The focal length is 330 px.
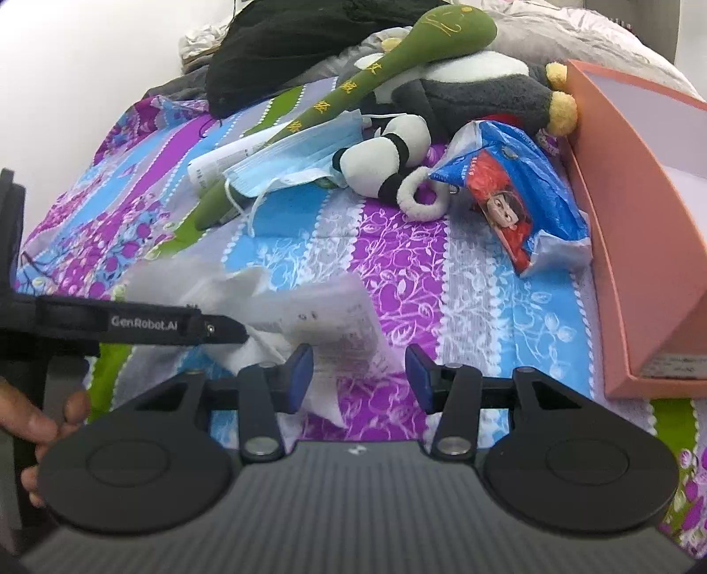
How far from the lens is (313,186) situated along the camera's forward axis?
342 mm

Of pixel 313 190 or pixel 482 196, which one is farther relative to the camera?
pixel 313 190

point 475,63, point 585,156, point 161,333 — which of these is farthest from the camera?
point 475,63

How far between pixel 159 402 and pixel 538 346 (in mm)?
204

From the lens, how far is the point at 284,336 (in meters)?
0.158

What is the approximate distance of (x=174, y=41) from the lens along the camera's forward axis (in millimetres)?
1267

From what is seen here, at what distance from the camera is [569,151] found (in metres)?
0.286

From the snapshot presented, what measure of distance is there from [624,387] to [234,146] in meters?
0.433

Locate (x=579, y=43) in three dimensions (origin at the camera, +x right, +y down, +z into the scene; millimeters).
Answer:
(438, -456, 416)

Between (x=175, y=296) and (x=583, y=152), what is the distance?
36.0 cm

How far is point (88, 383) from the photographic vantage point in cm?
22.3

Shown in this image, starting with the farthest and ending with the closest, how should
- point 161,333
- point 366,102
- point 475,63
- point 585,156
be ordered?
point 366,102
point 475,63
point 585,156
point 161,333

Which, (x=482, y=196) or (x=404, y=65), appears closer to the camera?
(x=482, y=196)

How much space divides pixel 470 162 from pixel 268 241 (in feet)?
0.631

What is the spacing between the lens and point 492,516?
3.7cm

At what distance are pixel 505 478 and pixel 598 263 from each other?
231mm

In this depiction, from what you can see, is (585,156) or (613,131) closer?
(613,131)

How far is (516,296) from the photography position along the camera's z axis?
21.4 centimetres

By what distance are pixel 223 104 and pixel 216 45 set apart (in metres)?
1.297

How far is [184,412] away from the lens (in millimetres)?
63

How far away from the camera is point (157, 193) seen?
411 mm

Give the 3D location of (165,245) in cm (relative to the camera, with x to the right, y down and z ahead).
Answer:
(-21.8, -3.2, 32.3)

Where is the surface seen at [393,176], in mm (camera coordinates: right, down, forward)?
(31, -88, 288)
